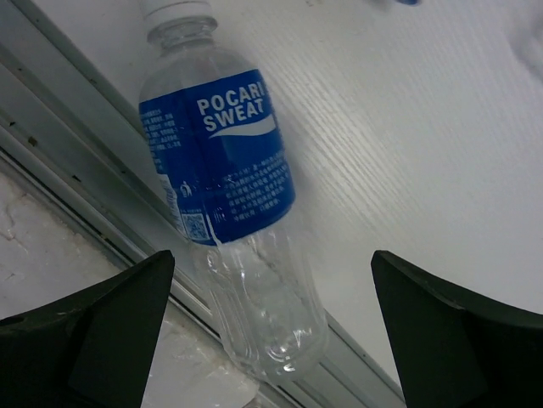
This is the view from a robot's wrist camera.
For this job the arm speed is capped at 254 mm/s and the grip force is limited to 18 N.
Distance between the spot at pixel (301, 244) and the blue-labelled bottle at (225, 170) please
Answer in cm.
10.7 cm.
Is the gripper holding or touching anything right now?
No, the gripper's fingers are open and don't appear to be holding anything.
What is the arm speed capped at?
254 mm/s
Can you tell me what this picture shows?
A clear plastic Pocari Sweat bottle with a blue label and a white cap lies on a pale surface beside some metal rails, with two dark gripper fingers reaching in from the sides.
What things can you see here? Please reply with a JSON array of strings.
["clear plastic bottle with a blue label and white cap", "pale ridged surface", "grey metal rails", "two black gripper fingers", "small blue object partly visible at the top edge"]
